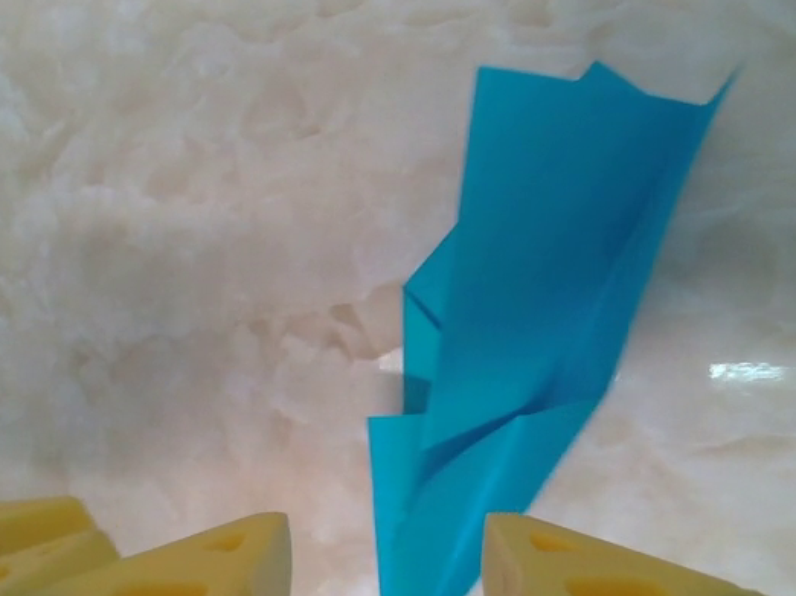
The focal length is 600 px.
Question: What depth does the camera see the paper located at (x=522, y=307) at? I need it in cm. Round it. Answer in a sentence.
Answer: The paper located at (x=522, y=307) has a depth from the camera of 19 centimetres.

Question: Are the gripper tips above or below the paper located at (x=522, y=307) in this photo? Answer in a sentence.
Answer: The gripper tips appear below the paper located at (x=522, y=307) in the photo.

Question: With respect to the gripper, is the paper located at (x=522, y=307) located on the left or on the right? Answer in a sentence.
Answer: To line up with the paper located at (x=522, y=307), the gripper must shift right.

